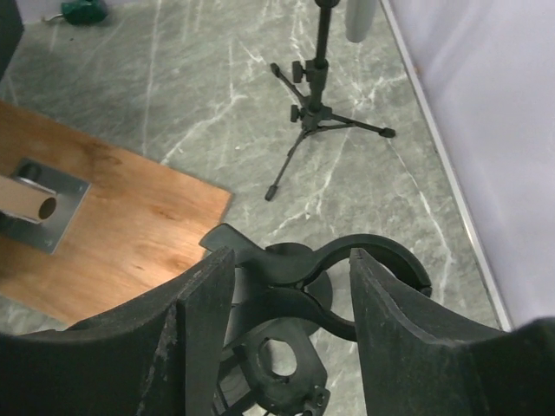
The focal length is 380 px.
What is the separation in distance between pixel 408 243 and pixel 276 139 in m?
0.23

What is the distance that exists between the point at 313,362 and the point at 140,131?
403 mm

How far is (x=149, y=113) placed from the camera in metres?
0.54

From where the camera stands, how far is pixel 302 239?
0.49 m

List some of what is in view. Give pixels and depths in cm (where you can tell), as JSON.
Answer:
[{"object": "black tripod stand", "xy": [316, 112], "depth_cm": 45.2}, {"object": "empty black clip", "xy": [381, 261]}]

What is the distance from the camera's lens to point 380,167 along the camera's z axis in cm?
50.6

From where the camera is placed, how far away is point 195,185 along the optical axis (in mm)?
495

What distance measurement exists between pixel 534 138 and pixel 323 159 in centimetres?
24.8

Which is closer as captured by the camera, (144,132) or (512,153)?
(512,153)

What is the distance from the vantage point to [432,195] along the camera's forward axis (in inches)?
19.49

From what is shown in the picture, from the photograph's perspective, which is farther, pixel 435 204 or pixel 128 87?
pixel 128 87

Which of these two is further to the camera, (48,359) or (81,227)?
(81,227)

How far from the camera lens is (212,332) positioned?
115mm

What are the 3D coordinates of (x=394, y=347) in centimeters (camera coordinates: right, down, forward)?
(2.2, 2.7, 7.0)

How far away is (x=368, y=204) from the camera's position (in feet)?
1.62

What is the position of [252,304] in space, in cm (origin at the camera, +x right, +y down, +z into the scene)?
(-1.0, 4.0, 15.8)

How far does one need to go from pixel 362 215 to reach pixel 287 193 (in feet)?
0.34

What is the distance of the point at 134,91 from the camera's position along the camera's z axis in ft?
1.78
